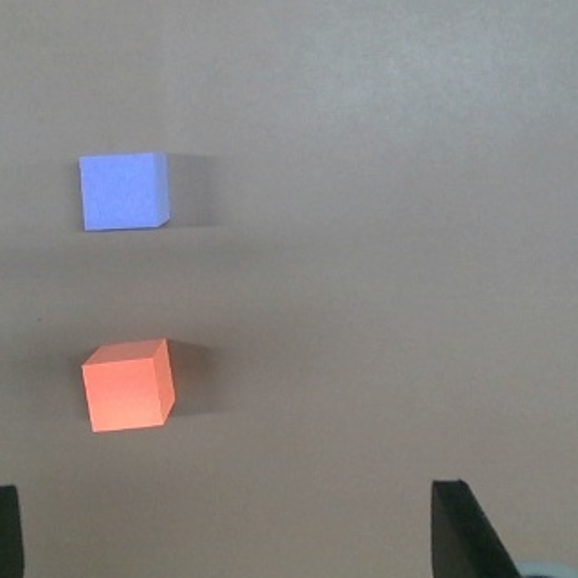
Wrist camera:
1. Does a rightward nudge carry the blue block at pixel (121, 184) away from the centre or toward the centre of the image?
toward the centre
2. If you faced the camera, which of your ears, right or left, would be farther from the orange block at pixel (130, 391)?
left
